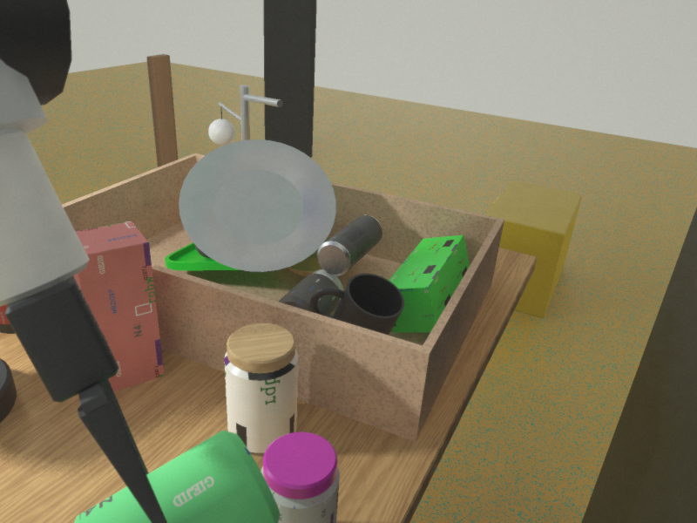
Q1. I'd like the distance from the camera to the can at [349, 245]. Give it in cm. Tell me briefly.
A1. It's roughly 81.4 cm from the lens.

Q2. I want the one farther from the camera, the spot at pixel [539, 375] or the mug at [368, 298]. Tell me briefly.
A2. That would be the spot at pixel [539, 375].

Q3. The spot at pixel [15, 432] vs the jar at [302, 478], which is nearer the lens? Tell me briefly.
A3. The jar at [302, 478] is closer.

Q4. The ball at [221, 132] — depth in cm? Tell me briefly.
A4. Around 123.1 cm.

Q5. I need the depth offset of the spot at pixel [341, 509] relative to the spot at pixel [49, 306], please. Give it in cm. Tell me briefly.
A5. Around 27.1 cm, I think.

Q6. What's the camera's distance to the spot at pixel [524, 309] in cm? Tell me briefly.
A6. 204.9 cm.

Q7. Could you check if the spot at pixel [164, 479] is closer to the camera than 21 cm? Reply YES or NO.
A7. NO.

